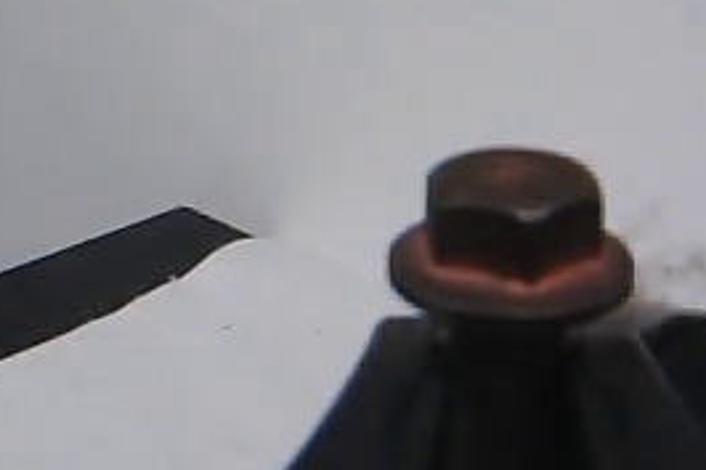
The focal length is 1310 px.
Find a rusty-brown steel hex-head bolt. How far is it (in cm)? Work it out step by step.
Position in the image: (510, 235)
Opposite edges: (405, 231), (620, 239)
Size in the image = √((620 - 405)² + (239 - 231)²) = 215 px
Physical size ≈ 1.9 cm
Distance = focal length · physical size / size in the image = 1310 · 1.9 / 215 = 11.6 cm
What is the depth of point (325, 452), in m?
0.092
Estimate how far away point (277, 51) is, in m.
0.809
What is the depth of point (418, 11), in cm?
76.0
